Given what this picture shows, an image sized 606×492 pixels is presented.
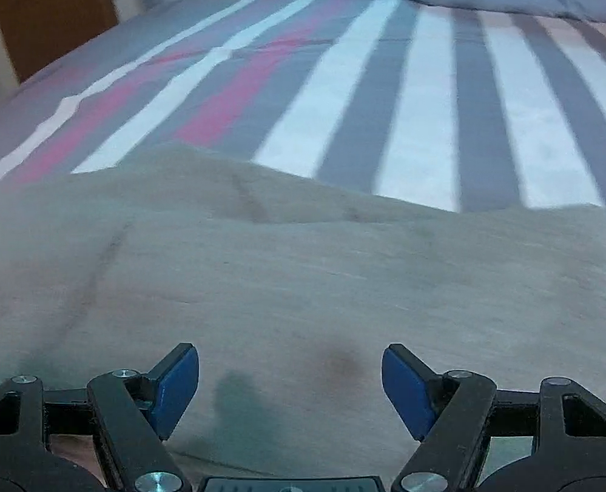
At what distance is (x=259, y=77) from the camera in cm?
51.8

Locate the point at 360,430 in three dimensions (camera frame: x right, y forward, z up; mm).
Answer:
(23, 166, -73)

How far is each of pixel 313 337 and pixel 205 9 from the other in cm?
115.1

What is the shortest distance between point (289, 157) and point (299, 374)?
8.04 inches

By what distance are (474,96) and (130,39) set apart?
862 mm

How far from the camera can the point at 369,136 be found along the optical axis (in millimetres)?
362

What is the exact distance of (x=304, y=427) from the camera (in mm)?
171

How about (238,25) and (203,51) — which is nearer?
(203,51)

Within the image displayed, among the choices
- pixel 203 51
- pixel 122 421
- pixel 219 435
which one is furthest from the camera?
pixel 203 51

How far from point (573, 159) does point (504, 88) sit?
144 mm

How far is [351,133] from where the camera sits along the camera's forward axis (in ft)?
1.216

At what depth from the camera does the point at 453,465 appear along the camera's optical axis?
2.41 inches

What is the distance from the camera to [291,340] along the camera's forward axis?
0.202 metres

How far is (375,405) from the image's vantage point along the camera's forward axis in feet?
0.571

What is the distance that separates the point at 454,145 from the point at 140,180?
250mm

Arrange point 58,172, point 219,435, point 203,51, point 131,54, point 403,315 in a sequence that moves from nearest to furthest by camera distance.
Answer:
point 219,435 → point 403,315 → point 58,172 → point 203,51 → point 131,54

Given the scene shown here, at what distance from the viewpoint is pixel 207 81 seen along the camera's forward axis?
545 mm

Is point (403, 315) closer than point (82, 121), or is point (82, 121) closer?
point (403, 315)

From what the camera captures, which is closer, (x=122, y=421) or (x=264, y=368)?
(x=122, y=421)

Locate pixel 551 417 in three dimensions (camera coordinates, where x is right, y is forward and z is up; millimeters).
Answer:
(46, 70, -32)

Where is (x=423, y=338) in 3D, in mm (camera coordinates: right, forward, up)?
(54, 195, -41)

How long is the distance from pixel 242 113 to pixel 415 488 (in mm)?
425

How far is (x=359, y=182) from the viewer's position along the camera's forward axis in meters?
0.310
